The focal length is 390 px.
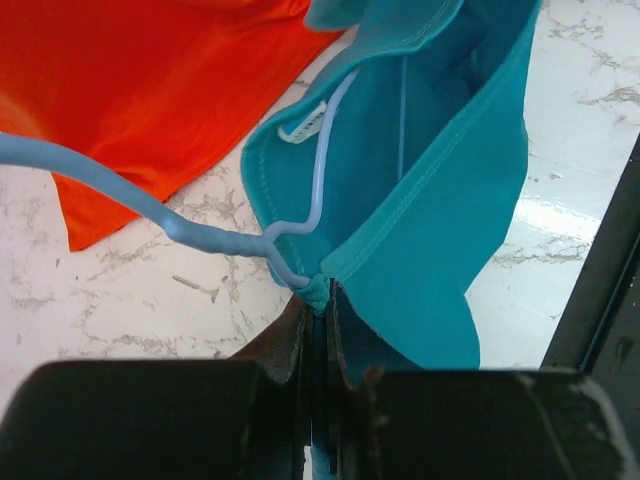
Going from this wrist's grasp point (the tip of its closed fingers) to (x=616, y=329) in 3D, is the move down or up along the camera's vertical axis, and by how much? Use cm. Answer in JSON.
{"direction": "down", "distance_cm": 5.3}

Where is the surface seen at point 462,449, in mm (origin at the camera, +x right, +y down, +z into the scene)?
(10, 16, 30)

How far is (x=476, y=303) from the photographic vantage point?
34.7 centimetres

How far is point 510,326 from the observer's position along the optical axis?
33.7 cm

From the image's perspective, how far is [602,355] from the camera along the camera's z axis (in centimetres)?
31.6

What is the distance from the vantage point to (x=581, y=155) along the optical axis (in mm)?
335

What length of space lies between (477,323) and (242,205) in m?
0.260

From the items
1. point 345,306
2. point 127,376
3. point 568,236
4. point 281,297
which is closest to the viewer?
point 127,376

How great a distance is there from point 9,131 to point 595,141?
1.932 ft

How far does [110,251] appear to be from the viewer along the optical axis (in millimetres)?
463

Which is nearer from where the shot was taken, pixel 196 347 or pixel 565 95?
pixel 565 95

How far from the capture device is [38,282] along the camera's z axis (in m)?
0.491

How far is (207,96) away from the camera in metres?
0.441

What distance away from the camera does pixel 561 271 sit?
1.086 ft

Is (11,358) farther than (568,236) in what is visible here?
Yes

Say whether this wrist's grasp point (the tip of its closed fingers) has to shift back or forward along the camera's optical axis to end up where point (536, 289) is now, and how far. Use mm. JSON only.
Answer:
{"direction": "forward", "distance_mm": 186}

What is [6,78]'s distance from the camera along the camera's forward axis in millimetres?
331

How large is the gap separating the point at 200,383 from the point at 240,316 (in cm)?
38.9

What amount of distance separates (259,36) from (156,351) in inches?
14.47

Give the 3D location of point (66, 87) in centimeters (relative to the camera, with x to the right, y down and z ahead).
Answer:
(-25.3, -15.0, 37.7)

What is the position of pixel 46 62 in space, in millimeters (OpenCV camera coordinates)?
(-248, -159, 344)

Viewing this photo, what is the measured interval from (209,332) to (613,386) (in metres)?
0.371

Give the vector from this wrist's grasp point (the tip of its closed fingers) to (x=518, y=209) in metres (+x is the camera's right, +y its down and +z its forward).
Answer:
(0.171, -0.047, 0.194)

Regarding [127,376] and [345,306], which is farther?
[345,306]

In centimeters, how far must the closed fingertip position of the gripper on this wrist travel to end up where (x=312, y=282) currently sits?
2.1

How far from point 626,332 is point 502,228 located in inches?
4.96

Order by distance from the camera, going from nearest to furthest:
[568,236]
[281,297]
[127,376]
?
[127,376] → [568,236] → [281,297]
